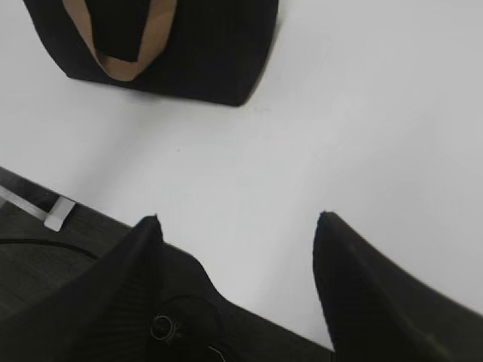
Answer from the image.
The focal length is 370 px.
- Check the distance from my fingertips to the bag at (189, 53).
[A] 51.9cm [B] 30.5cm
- [B] 30.5cm
